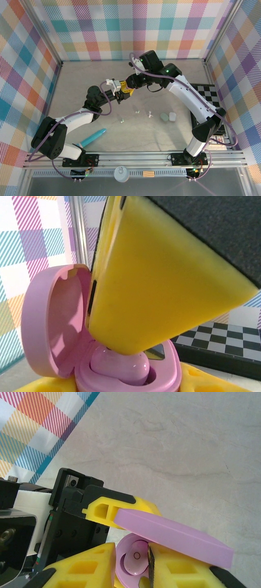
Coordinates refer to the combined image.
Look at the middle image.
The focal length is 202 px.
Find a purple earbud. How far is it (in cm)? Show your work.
Pixel: (120, 366)
Opposite edges: (90, 362), (148, 370)
Size in the image = sqrt((148 - 90)^2 + (370 - 362)^2) = 59 px
Physical size: about 2.1 cm
Distance from the camera = focal length * physical size / size in the image = 202 * 2.1 / 59 = 7.2 cm
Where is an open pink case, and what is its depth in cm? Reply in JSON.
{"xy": [53, 326], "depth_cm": 7.3}
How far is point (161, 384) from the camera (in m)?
0.063
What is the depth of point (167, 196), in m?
0.035
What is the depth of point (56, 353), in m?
0.072
